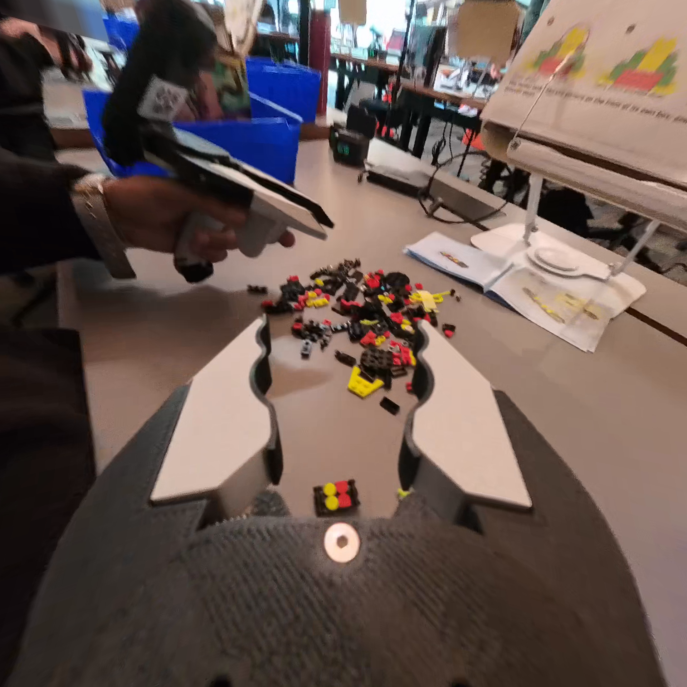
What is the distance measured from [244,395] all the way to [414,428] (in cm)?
4.9

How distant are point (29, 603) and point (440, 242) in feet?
1.73

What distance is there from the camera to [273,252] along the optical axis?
15.40 inches

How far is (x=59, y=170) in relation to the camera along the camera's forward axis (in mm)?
241

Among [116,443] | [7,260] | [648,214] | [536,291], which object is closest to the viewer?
[116,443]

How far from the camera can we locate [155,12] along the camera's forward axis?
188 millimetres

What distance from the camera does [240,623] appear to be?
41 millimetres

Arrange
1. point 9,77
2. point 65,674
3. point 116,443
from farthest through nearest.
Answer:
1. point 9,77
2. point 116,443
3. point 65,674

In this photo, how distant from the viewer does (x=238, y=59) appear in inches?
18.95

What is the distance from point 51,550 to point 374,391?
8.52 inches

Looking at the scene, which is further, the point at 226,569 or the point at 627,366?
the point at 627,366

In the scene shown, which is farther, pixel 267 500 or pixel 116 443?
pixel 116 443

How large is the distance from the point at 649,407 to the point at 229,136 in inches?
24.49

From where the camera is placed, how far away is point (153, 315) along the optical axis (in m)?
0.29

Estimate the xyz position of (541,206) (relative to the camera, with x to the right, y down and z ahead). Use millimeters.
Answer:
(1245, -863, 1812)

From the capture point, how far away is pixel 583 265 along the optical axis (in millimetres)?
455

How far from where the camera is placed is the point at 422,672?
0.123 ft

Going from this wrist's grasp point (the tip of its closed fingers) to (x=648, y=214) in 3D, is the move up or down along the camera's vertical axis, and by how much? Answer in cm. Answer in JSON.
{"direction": "up", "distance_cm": 11.7}

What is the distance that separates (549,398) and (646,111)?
0.981 ft

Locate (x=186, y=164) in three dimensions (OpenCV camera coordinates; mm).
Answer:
(-114, -130, 209)

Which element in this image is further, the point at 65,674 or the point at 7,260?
the point at 7,260

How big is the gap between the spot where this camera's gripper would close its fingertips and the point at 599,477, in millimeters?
245

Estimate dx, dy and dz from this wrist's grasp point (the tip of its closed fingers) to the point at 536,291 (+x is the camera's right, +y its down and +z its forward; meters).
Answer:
(0.260, -0.055, 0.236)

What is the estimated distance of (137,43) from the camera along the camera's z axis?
0.647ft

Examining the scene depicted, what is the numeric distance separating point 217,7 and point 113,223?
1.701ft

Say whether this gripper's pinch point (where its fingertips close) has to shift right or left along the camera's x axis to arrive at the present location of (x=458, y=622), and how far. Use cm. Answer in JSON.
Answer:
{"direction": "right", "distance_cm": 1.7}

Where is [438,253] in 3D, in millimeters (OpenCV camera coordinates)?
(143, -135, 433)
